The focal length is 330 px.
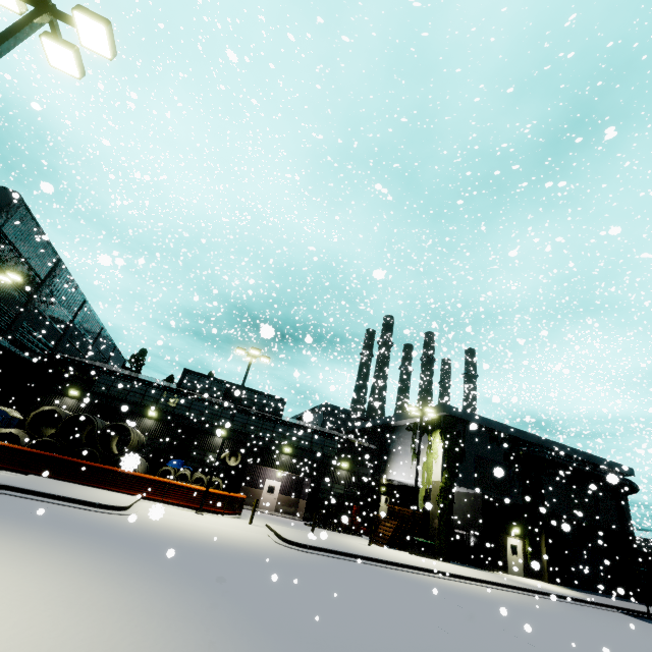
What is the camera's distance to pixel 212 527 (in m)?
16.0

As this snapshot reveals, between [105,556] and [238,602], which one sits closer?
[238,602]

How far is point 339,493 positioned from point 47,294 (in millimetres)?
31560

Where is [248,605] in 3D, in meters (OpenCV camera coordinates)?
(-1.75, 6.29, 7.34)

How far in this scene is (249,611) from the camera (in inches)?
276

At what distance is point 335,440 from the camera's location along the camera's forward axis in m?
32.3

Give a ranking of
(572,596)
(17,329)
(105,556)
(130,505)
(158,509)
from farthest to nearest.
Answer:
(17,329) > (572,596) > (130,505) > (105,556) > (158,509)

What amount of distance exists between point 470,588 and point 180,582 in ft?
50.2

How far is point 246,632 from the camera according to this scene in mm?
6047

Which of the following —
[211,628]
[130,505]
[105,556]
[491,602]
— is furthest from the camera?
[130,505]

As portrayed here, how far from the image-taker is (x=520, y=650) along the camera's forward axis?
8.73m

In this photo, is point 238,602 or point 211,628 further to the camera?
point 238,602

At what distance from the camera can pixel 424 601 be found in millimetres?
11477

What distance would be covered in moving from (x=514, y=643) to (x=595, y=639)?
5890 mm

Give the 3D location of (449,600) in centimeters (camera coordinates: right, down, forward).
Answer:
(477, 1058, 1256)

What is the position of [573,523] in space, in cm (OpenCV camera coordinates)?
(2106, 1681, 2780)

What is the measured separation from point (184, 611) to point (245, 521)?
1528cm

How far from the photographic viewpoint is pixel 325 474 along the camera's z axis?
30.8 m

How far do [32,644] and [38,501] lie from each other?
11220 mm

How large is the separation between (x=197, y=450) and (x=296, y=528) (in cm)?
1090

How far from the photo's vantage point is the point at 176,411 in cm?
2834

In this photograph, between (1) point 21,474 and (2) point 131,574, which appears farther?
(1) point 21,474

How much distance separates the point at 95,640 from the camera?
4.70 m
